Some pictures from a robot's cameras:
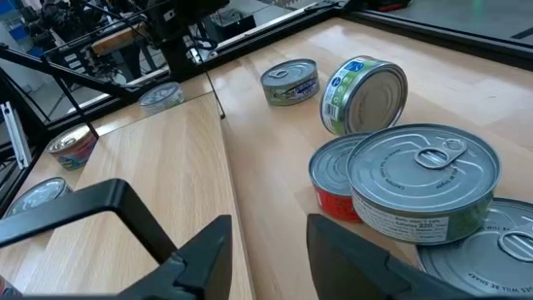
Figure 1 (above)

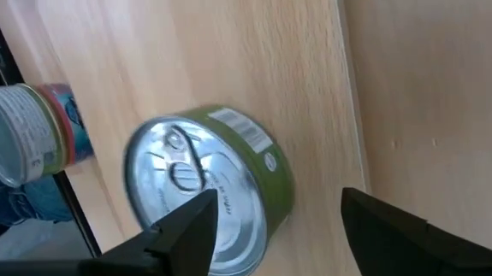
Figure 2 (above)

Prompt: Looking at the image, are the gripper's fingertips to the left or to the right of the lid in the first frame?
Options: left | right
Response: left

